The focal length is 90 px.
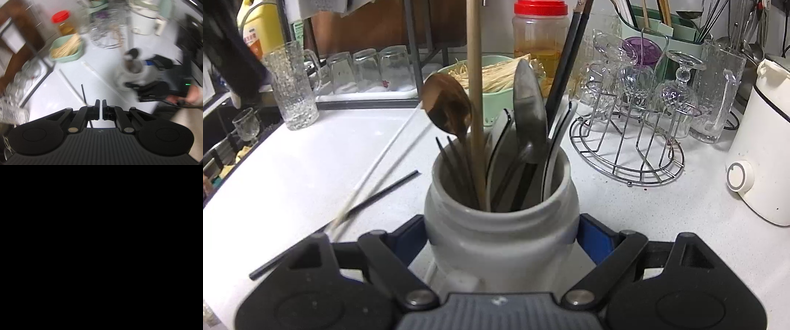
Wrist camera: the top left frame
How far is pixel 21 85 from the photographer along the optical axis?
325 mm

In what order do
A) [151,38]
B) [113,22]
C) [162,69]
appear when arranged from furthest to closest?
[151,38]
[113,22]
[162,69]

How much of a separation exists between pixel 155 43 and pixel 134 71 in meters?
0.357

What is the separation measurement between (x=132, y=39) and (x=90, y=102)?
15.41 inches

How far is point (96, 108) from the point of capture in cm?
10.9

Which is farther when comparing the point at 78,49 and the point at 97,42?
the point at 97,42

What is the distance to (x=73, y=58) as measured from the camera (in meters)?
0.387

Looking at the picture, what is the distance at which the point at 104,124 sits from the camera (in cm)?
31.0

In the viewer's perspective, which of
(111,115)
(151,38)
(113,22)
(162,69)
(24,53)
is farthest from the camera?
(151,38)

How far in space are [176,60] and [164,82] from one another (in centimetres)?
37.6

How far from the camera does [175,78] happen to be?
18.2 centimetres

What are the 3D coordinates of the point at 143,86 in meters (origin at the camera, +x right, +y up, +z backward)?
(0.108, -0.016, -0.225)

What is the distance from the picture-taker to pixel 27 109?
0.329m

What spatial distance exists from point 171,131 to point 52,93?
0.406 m

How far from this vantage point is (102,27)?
41.1 centimetres

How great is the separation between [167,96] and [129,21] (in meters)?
0.479

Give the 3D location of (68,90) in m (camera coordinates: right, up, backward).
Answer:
(-0.132, -0.042, -0.366)

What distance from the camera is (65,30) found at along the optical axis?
1.290 ft

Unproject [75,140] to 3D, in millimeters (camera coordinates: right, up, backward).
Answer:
(-16, -37, -49)

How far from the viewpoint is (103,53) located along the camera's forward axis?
1.432 feet

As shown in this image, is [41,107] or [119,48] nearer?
[41,107]

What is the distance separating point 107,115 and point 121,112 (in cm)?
2.3

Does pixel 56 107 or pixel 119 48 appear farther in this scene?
pixel 119 48
